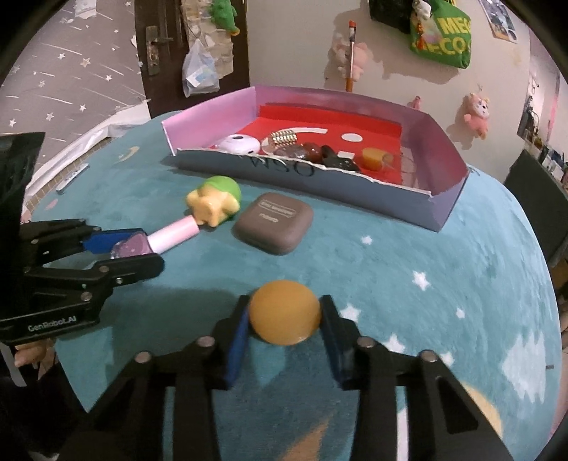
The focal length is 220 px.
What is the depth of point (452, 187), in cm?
12.8
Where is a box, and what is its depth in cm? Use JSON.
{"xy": [425, 202], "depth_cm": 14.5}
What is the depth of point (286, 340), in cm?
10.2
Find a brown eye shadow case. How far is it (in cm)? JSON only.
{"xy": [277, 221], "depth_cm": 15.1}
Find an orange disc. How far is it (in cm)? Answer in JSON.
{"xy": [284, 312], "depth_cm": 10.7}
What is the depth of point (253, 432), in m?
0.079
